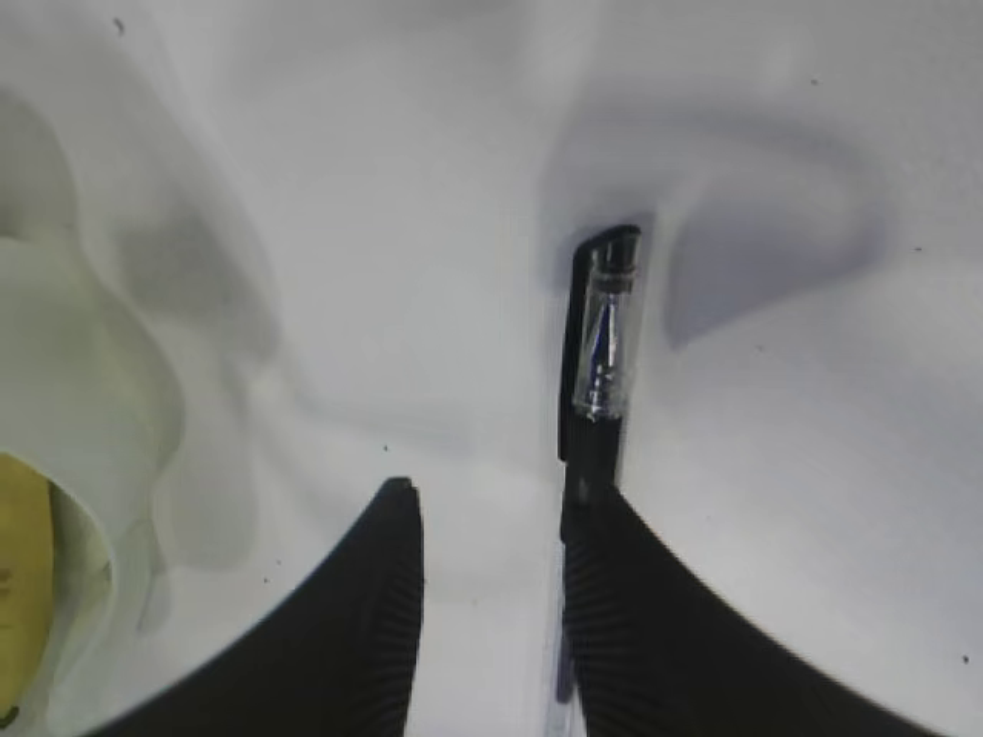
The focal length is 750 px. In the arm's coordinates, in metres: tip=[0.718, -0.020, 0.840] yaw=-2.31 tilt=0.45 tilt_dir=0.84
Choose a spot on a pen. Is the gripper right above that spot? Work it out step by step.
Pen: at (598, 346)
Going straight down, the gripper lands at: (564, 393)
Offset right in the picture ≈ 0.006 m
Offset up in the picture ≈ 0.011 m
Picture right, in the arm's axes = (cos(yaw), sin(yaw)) = (cos(-2.31), sin(-2.31)) = (-0.674, -0.739)
Picture up, in the arm's axes = (-sin(yaw), cos(yaw)) = (0.739, -0.674)
Move = offset right × picture right + offset up × picture up = 0.006 × (-0.674, -0.739) + 0.011 × (0.739, -0.674) = (0.004, -0.012) m
Target = tip + move = (0.718, -0.020) + (0.004, -0.012) = (0.722, -0.032) m
Distance to move = √(0.004² + (-0.012)²) = 0.013 m
Lined up (within 0.02 m)? 0.013 < 0.02, so yes
